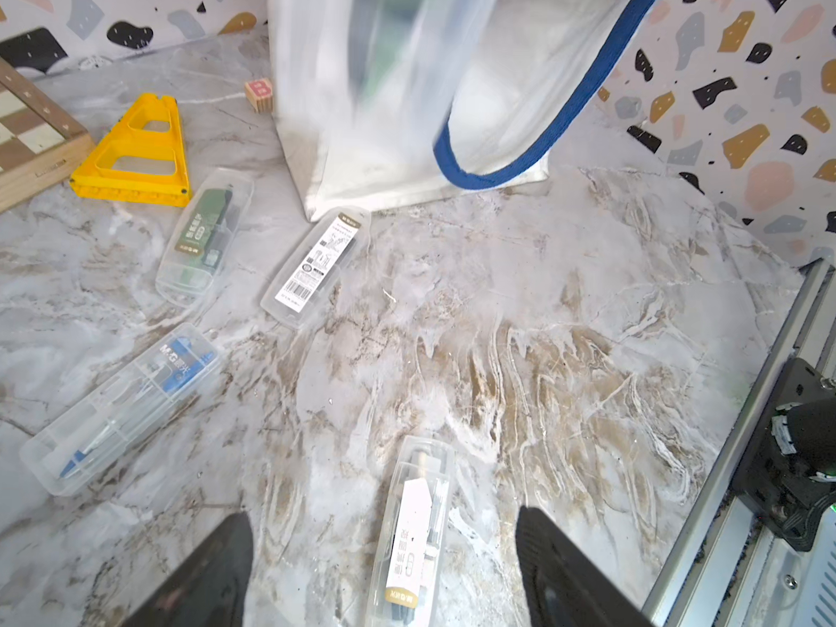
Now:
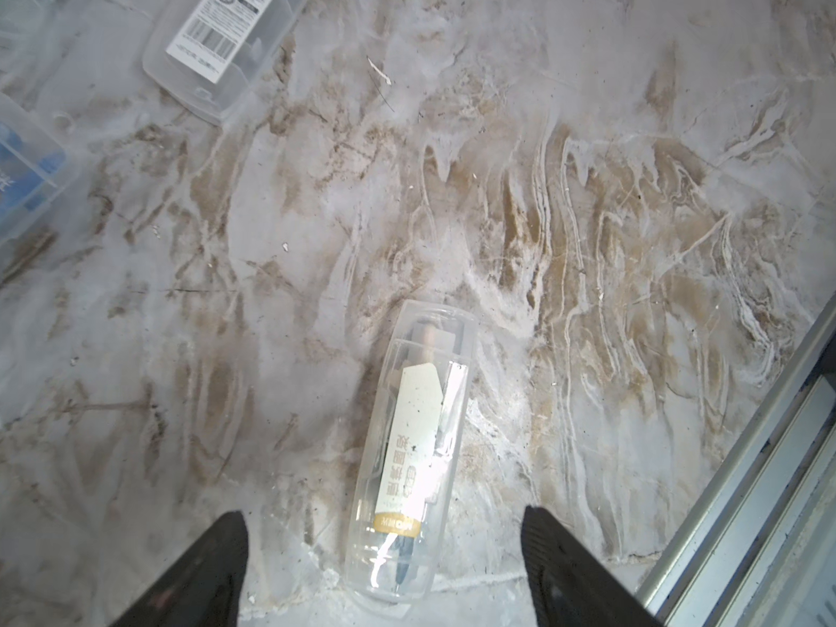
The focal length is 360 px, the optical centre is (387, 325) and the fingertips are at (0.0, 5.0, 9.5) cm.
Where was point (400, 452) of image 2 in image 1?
[403, 542]
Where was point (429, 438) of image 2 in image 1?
[423, 532]
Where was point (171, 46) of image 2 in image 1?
[277, 295]
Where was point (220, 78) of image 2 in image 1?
[301, 309]
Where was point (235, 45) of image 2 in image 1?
[311, 292]
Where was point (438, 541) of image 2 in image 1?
[432, 619]
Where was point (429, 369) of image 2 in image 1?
[422, 482]
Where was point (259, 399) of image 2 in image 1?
[309, 504]
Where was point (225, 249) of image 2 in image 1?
[294, 403]
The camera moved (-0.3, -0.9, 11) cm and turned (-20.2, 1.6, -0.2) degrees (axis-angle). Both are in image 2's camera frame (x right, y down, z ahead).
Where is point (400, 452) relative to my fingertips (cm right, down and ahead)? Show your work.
Match in image 1: (403, 542)
Lens distortion: small, but non-square pixels can throw off triangulation
Depth ≈ 16.2 cm
Right of the camera ≈ 0.6 cm
Down from the camera ≈ 5.3 cm
From the fingertips = (right, down, depth) - fingertips = (0.6, 5.3, 16.2) - (0.0, 5.0, 9.5) = (0.6, 0.3, 6.7) cm
Between the fingers? no
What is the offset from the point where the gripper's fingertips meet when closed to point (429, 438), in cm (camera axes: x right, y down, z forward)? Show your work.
Match in image 1: (423, 532)
Lens distortion: small, but non-square pixels can throw off triangulation
Depth ≈ 16.5 cm
Right of the camera ≈ 1.9 cm
Down from the camera ≈ 4.9 cm
From the fingertips = (right, down, depth) - fingertips = (1.9, 4.9, 16.5) - (0.0, 5.0, 9.5) = (1.9, -0.1, 7.0) cm
Between the fingers? no
